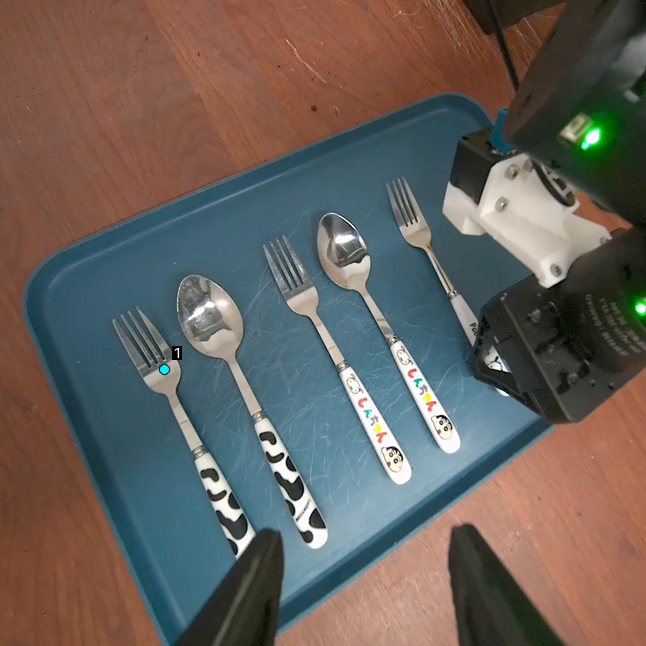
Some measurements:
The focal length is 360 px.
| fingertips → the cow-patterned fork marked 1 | 19.8 cm. |
